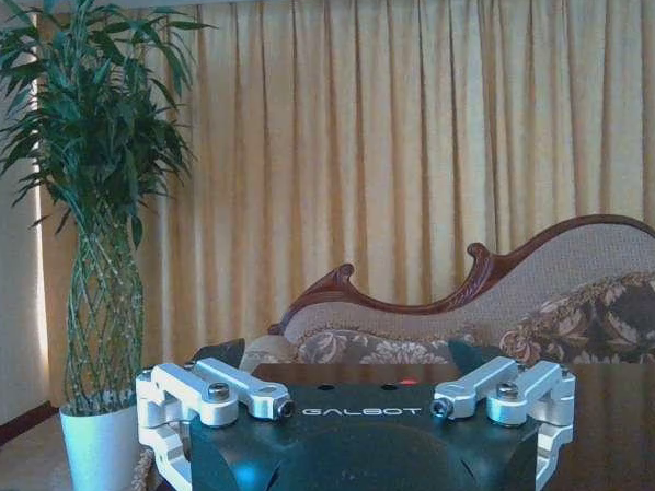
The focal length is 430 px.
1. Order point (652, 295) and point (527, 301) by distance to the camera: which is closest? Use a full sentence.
Between point (527, 301) and point (652, 295), the nearer to the camera turns out to be point (652, 295).
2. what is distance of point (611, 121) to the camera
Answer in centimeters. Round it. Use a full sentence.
The camera is separated from point (611, 121) by 229 cm.
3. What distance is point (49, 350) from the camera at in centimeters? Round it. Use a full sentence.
The estimated depth of point (49, 350) from the camera is 250 cm.
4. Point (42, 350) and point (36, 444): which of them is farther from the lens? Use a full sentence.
When point (42, 350) and point (36, 444) are compared by camera distance, the farther is point (42, 350).
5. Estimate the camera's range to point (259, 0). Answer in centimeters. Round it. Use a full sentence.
The range from the camera to point (259, 0) is 239 cm.
